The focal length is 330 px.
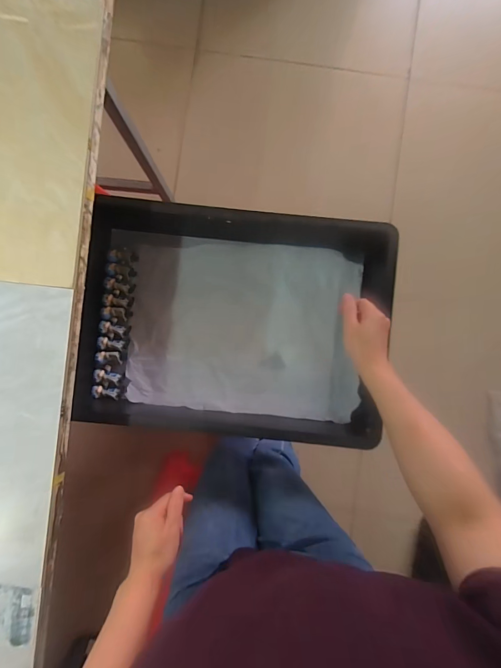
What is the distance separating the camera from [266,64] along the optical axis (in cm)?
126.2

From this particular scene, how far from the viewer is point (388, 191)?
1.233 meters

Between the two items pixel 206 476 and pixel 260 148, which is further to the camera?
pixel 260 148

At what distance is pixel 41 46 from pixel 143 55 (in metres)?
1.031

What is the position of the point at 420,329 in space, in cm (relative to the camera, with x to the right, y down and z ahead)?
(83.2, -2.1, 163.5)

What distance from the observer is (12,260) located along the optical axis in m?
0.450

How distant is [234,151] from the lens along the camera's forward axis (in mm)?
1249

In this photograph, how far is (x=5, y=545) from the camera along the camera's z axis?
17.47 inches

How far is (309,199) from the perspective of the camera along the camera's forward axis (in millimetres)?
1215

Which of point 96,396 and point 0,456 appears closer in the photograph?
point 0,456

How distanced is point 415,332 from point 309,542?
1.407m

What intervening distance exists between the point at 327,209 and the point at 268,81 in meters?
0.542

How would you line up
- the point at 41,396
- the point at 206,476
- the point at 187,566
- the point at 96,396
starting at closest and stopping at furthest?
the point at 41,396
the point at 187,566
the point at 96,396
the point at 206,476

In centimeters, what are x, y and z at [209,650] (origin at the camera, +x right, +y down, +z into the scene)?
(-2.7, 20.6, 21.8)

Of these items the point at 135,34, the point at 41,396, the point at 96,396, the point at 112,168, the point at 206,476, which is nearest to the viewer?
the point at 41,396

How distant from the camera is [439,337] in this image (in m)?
1.540

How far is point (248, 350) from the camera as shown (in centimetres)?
70.6

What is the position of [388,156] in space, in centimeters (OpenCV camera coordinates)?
(51.0, -65.5, 122.8)

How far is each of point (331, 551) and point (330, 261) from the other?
0.522 metres

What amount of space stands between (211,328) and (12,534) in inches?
17.71

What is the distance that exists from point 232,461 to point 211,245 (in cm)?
48.7

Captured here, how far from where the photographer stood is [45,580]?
17.67 inches

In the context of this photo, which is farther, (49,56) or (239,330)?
(239,330)
